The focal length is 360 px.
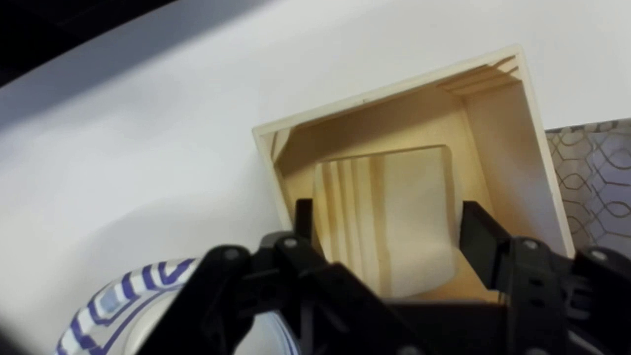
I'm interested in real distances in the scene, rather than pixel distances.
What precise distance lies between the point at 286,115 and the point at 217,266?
0.415ft

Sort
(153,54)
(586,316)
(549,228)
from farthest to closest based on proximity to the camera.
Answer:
(153,54) → (549,228) → (586,316)

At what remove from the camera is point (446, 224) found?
15.4 cm

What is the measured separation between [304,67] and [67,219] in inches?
6.47

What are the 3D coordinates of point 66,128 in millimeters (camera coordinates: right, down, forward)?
(-144, -29, 206)

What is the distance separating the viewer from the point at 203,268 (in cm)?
10.7

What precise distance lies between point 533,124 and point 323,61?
0.116m

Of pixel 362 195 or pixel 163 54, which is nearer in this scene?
pixel 362 195

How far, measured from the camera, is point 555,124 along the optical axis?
0.231 m

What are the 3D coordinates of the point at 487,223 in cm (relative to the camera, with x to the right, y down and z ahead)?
(6.5, 1.7, 13.9)

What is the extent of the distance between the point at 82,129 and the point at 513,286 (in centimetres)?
22.4

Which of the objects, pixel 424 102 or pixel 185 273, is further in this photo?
pixel 424 102

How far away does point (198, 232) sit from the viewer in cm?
21.7

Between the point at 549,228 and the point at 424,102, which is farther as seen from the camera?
the point at 424,102

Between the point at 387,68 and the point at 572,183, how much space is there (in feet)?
0.388

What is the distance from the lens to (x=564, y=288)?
11.3 cm

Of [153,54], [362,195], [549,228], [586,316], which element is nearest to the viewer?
[586,316]

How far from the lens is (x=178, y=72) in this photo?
0.684ft

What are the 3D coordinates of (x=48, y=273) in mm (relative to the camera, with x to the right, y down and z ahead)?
(-158, 56, 212)

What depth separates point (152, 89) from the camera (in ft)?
0.683

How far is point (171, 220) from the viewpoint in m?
0.215

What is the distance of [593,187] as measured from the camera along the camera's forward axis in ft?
0.580

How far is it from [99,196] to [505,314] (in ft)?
0.699
